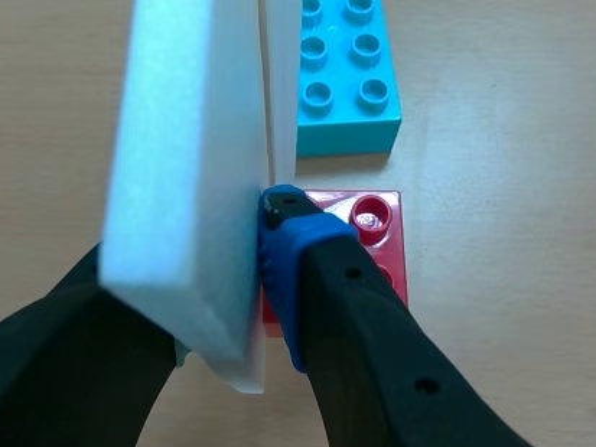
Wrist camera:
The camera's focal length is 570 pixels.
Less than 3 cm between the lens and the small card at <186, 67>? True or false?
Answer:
false
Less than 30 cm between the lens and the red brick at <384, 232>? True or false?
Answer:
true
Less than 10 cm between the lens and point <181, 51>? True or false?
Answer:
true
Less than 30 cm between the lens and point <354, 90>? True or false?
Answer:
true
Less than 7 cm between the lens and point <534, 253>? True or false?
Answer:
false
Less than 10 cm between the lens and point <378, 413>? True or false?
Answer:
true
